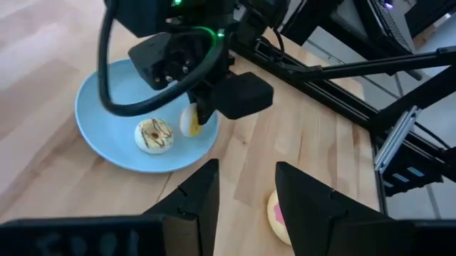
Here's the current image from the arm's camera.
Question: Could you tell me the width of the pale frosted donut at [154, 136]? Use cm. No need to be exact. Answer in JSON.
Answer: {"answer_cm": 5}

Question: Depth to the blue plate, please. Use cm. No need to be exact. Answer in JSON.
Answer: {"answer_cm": 29}

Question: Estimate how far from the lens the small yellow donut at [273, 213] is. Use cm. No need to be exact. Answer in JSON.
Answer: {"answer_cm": 30}

